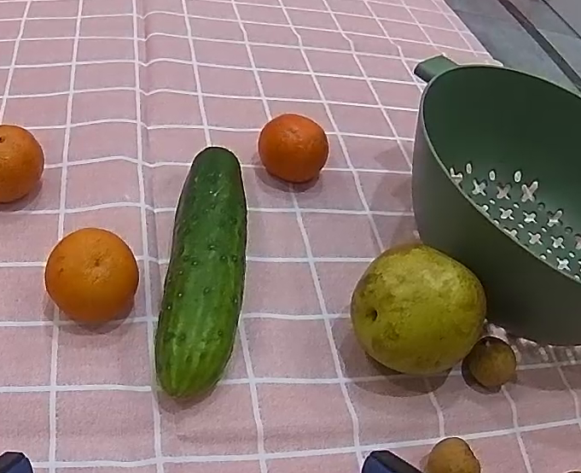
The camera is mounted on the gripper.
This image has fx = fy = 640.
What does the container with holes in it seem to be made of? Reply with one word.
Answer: Plastic
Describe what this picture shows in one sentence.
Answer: A cucumber, several orange fruits, a large yellow-green fruit and some small brown round items lie on a pink cloth with white lines, next to a green colander.
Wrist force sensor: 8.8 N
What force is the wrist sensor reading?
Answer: 8.8 N
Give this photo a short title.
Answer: Produce on a checked cloth
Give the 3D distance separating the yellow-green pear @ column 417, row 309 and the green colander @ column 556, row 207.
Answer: It's about 21.9 centimeters.
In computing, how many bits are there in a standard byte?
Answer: Eight bits
